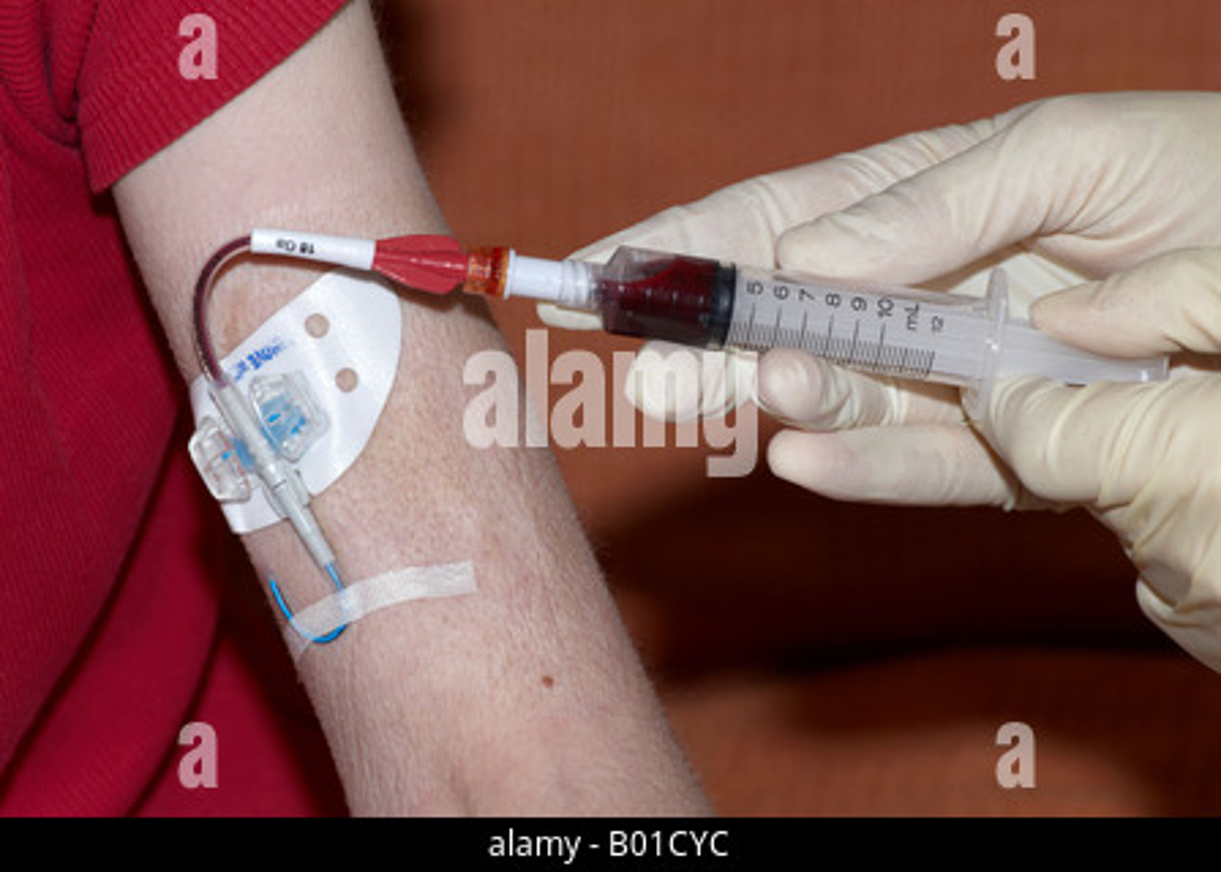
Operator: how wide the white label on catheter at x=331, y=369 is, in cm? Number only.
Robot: 3.0
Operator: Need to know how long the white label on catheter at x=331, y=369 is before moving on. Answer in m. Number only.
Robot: 0.056
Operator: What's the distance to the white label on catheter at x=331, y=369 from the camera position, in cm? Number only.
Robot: 40.0
